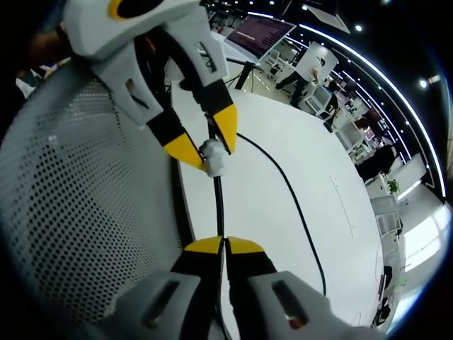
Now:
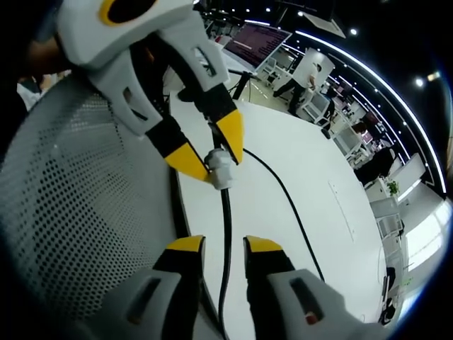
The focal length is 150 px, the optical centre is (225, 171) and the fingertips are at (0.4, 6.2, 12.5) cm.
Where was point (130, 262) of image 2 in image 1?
[131, 254]
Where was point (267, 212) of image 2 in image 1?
[267, 201]
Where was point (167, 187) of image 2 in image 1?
[168, 176]
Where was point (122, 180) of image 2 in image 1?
[123, 170]
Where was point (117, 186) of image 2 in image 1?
[118, 176]
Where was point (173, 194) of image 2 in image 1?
[174, 183]
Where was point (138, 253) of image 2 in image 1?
[139, 245]
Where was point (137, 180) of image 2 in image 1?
[138, 169]
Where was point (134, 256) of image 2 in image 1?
[135, 248]
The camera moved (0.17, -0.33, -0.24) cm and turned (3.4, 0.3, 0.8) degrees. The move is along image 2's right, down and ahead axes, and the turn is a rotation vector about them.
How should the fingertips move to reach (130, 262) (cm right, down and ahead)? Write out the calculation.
Same point in image 1: (131, 254)
Lens distortion: too large to triangulate
Depth ≈ 16.5 cm
Right of the camera ≈ -14.9 cm
Down from the camera ≈ 14.2 cm
From the fingertips = (right, down, depth) - fingertips = (-14.9, 14.2, 16.5) - (0.4, 6.2, 12.5) = (-15.3, 8.0, 4.0) cm
If I closed now, would that point be between the fingertips? no
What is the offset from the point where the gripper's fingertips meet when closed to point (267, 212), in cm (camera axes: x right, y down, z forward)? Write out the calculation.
Same point in image 1: (267, 201)
Lens distortion: small
Without the rotation = (267, 201) rotated by (-3.4, -0.3, -0.8) degrees = (267, 210)
Disparity in y = 210 - 212 = -2 px, too small to triangulate
Depth ≈ 32.3 cm
Right of the camera ≈ 9.6 cm
Down from the camera ≈ 9.4 cm
From the fingertips = (right, down, depth) - fingertips = (9.6, 9.4, 32.3) - (0.4, 6.2, 12.5) = (9.2, 3.2, 19.8) cm
If I closed now, would that point be between the fingertips? no
